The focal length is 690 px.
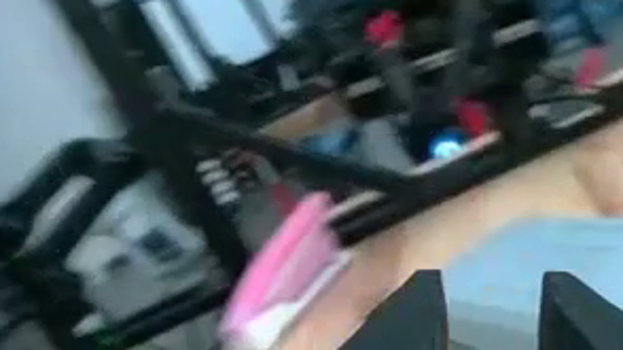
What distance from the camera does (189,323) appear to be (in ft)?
2.886

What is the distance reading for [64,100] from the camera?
12.964ft

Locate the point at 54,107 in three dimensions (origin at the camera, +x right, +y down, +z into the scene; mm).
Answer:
(-1312, -352, 3965)

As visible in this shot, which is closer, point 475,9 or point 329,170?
point 475,9

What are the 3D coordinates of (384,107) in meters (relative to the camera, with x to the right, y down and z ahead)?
(0.065, -0.059, 0.605)

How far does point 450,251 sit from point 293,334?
0.165m

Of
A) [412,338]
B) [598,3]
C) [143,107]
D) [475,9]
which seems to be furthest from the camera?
[598,3]

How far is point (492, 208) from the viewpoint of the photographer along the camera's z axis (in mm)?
673

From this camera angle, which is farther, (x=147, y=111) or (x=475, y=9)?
(x=147, y=111)

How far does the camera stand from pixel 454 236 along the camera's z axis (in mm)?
657

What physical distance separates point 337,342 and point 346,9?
285mm

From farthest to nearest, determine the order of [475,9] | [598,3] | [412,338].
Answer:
[598,3] > [475,9] > [412,338]

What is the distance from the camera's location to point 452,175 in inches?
30.03

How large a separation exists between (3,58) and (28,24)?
0.220m

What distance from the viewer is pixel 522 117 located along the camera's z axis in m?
0.728

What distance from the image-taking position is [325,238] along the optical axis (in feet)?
2.410

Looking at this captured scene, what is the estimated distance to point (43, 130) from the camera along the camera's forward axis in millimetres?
3975

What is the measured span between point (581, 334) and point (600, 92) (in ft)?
2.420

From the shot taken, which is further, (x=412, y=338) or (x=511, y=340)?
(x=511, y=340)

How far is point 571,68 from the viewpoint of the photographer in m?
0.775

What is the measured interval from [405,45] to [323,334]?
10.28 inches

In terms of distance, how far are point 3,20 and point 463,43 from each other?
3.813 metres

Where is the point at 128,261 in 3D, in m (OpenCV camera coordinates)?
(-0.757, 0.373, 3.156)
